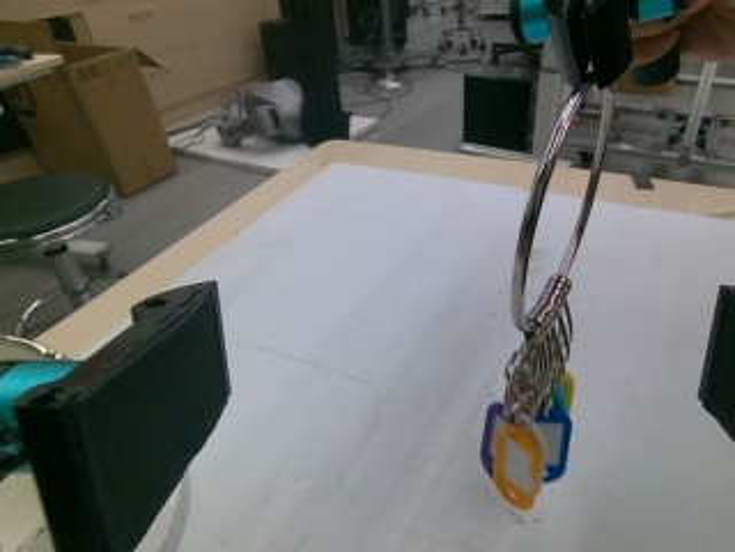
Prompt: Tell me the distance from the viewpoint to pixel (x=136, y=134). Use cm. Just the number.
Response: 214.8

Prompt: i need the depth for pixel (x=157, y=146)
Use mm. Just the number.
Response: 2244

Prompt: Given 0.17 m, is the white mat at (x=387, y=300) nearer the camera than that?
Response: no

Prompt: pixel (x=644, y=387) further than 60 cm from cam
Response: no

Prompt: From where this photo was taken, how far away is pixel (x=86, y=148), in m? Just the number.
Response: 2.106

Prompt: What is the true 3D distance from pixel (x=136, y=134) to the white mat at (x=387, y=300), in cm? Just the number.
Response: 206.6

